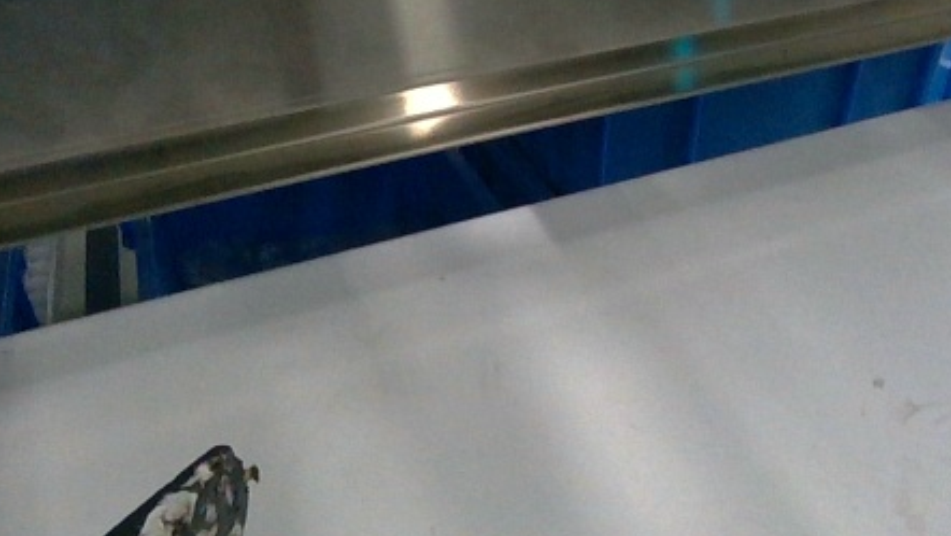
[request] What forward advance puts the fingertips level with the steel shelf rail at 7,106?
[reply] 0.206 meters
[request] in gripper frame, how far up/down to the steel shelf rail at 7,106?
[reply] 0.026 meters down
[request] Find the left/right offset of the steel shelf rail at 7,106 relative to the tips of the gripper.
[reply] 0.186 meters to the left
